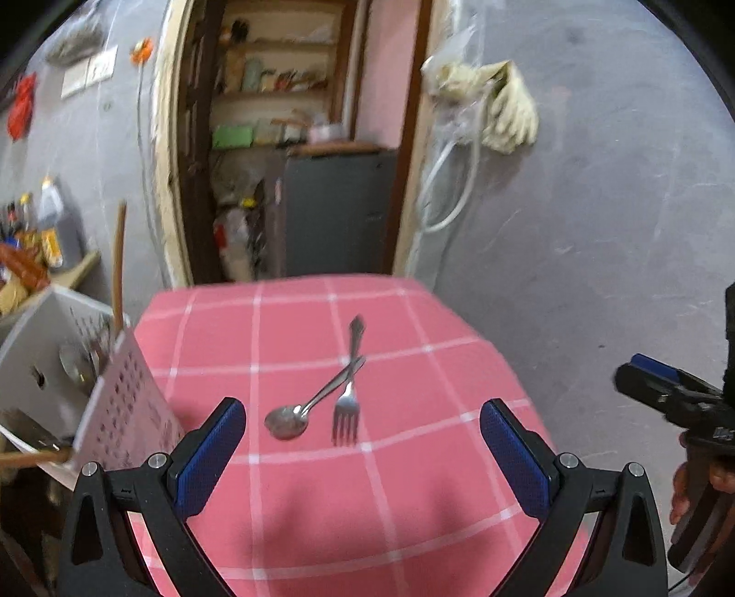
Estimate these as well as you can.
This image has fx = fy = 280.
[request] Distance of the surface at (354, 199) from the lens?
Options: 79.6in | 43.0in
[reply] 43.0in
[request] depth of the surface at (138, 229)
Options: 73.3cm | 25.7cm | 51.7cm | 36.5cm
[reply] 51.7cm
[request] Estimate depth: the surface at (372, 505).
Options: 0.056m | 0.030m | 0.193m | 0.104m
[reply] 0.193m
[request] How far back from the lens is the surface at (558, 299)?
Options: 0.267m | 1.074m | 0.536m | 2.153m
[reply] 0.536m
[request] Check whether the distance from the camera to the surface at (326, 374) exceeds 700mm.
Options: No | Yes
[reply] No
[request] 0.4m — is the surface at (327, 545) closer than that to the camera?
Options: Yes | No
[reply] Yes
